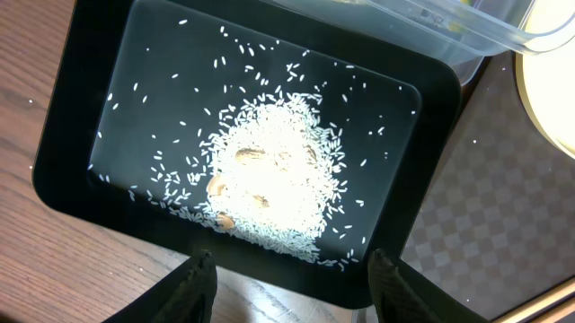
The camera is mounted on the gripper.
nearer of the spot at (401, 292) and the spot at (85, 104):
the spot at (401, 292)
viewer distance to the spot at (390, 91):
9.2 inches
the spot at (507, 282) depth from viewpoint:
9.7 inches
